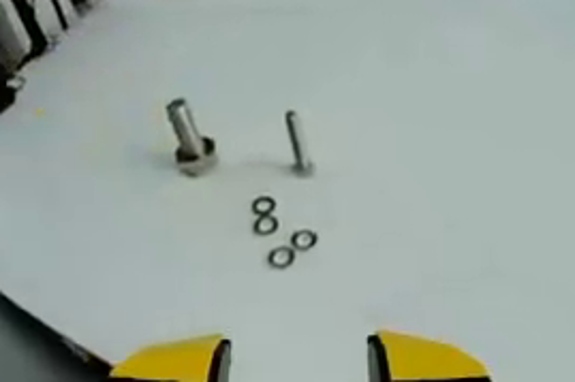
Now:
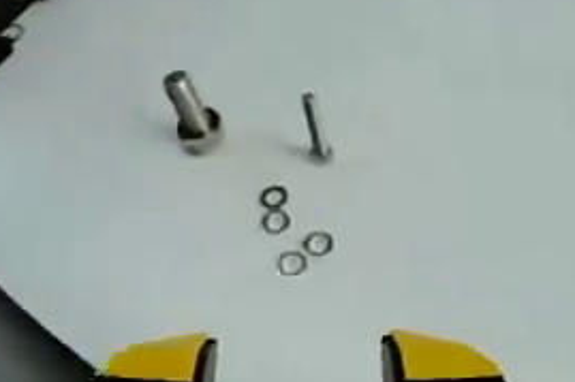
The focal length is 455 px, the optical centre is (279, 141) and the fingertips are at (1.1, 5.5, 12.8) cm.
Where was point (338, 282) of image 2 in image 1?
[324, 270]
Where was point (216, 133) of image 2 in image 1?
[211, 156]
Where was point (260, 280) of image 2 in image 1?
[253, 274]
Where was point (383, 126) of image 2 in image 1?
[357, 143]
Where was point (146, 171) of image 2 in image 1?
[147, 192]
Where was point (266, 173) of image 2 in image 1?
[255, 187]
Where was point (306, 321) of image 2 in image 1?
[297, 304]
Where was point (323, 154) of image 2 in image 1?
[306, 168]
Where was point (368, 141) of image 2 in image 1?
[346, 155]
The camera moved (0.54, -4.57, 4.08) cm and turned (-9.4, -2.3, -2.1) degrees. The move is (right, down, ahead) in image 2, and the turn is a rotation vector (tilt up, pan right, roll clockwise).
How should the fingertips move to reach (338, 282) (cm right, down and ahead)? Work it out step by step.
In image 1: (324, 270)
Lens distortion: small
With the camera's turn undone = (324, 270) rotated by (9.4, 2.3, 2.1) degrees = (338, 194)
Parallax in y = 194 - 282 = -88 px
Pixels from centre = 194 - 141 = 53 px
Depth = (focal length · move down - pixels from centre · move ahead) / parallax = (455 · (-4.57) - 53 · 4.08) / (-88) = (-2079.35 - 216.24) / (-88) = -2295.59 / (-88) = 26.1 cm
Right of the camera ≈ 3.5 cm
Down from the camera ≈ 8.4 cm
Offset = (right, down, depth) - fingertips = (3.5, 8.4, 26.1) - (1.1, 5.5, 12.8) = (2.4, 2.9, 13.3) cm
Would the fingertips close on that exact spot? no
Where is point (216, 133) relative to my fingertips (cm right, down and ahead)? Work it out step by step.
In image 1: (211, 156)
Lens distortion: small
With the camera's turn undone = (211, 156) rotated by (9.4, 2.3, 2.1) degrees = (230, 79)
Parallax in y = 79 - 133 = -54 px
Pixels from centre = 79 - 141 = -62 px
Depth = (focal length · move down - pixels from centre · move ahead) / parallax = (455 · (-4.57) - (-62) · 4.08) / (-54) = (-2079.35 - (-252.96)) / (-54) = -1826.39 / (-54) = 33.8 cm
Right of the camera = (x - centre x) · depth / focal length = (216 - 279) · 33.8 / 455 = -4.7 cm
Down from the camera = (y - centre y) · depth / focal length = (133 - 141) · 33.8 / 455 = -0.6 cm
Offset = (right, down, depth) - fingertips = (-4.7, -0.6, 33.8) - (1.1, 5.5, 12.8) = (-5.8, -6.1, 21.0) cm
Would the fingertips close on that exact spot? no
